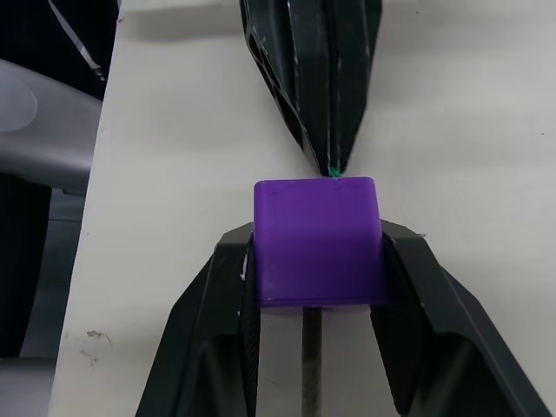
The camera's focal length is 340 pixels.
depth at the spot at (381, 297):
0.071m
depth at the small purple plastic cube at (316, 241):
0.076m
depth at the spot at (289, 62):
0.083m
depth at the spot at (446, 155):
0.112m
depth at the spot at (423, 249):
0.075m
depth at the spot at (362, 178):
0.083m
